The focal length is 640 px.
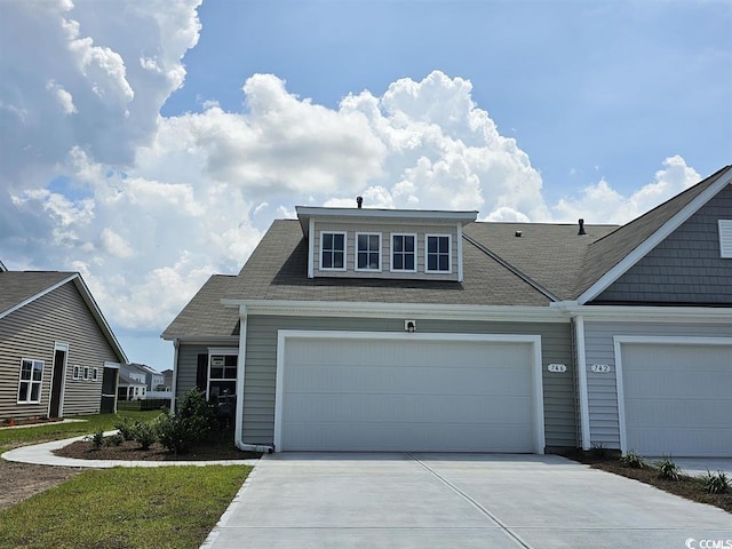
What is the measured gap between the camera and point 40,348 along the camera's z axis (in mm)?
21594

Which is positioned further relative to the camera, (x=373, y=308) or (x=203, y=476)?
(x=373, y=308)

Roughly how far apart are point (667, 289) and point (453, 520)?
8.92m

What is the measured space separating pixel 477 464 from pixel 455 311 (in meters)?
3.23

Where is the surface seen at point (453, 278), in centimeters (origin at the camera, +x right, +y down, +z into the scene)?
(205, 9, 1487)

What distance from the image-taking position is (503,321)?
13.3 metres

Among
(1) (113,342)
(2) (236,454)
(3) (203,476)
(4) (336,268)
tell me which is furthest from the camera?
(1) (113,342)

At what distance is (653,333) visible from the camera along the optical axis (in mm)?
13000

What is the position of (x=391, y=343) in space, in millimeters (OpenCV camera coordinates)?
(536, 1440, 13227)

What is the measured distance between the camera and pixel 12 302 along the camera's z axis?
19.8 metres

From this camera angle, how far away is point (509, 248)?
18.0 m

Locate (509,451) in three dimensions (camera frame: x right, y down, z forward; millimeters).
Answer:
(2949, 3630, 13055)

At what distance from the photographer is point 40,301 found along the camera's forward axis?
21578mm

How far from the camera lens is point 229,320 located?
18.5m

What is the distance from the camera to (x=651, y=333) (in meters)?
13.0

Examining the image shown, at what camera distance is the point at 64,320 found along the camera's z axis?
2352 centimetres

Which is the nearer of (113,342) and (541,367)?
(541,367)

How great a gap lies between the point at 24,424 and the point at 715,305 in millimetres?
19513

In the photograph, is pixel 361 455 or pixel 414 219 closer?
pixel 361 455

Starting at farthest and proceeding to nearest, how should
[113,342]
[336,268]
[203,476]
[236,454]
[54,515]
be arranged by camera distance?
1. [113,342]
2. [336,268]
3. [236,454]
4. [203,476]
5. [54,515]

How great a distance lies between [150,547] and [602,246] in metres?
14.1

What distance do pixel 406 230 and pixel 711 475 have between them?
8112 millimetres

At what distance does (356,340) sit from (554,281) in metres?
5.15
